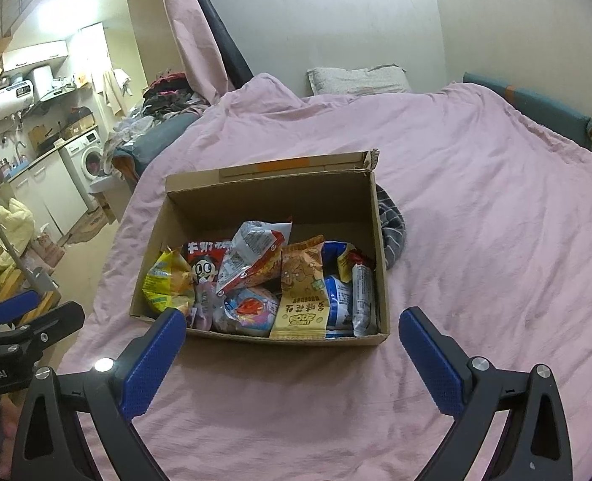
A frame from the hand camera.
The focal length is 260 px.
Query: Estimate the camera's range to pixel (155, 41). Roughly is fine.
Result: 114 centimeters or so.
Query: Does the cardboard box seen at (381, 275) appear deeper in the image than pixel (169, 209)?
Result: nope
Query: Let me know the depth of pixel (168, 65). Roughly is fine.
Result: 118 centimeters.
Query: Of pixel (302, 362) and pixel (396, 412), which one is farther from the camera?
Result: Pixel (302, 362).
Query: Which one is deeper in the image, pixel (297, 449) or pixel (303, 378)?
Result: It would be pixel (303, 378).
Query: From pixel (169, 209), how far is the cardboard box seen at (381, 275)? Roughly is fine.
Result: Estimated: 29 centimeters.
